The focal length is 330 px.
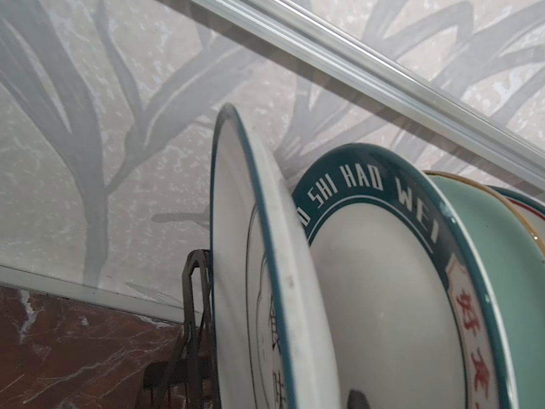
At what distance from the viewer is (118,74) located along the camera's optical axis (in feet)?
1.105

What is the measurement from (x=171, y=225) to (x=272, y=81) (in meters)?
0.213

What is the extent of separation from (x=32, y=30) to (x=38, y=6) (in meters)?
0.020

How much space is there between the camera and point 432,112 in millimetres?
291

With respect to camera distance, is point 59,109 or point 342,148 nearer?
point 342,148

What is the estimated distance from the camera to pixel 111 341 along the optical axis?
0.438m

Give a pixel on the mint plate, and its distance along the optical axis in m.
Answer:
(529,327), 0.118 m

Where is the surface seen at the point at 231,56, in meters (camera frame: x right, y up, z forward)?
(-0.034, 0.124, 0.316)

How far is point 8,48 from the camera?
1.097 feet

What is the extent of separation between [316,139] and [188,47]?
0.141m

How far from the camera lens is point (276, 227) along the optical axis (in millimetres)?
75

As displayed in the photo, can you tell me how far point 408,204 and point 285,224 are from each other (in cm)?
7.7

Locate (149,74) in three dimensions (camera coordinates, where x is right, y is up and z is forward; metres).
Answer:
(-0.109, 0.111, 0.334)

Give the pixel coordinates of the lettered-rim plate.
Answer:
(381, 327)

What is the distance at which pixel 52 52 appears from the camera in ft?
1.091

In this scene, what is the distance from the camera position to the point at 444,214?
0.105m

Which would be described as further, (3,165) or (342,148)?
(3,165)

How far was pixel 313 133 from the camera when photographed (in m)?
0.351

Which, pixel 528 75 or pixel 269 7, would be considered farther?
pixel 528 75

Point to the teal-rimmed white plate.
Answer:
(269,288)
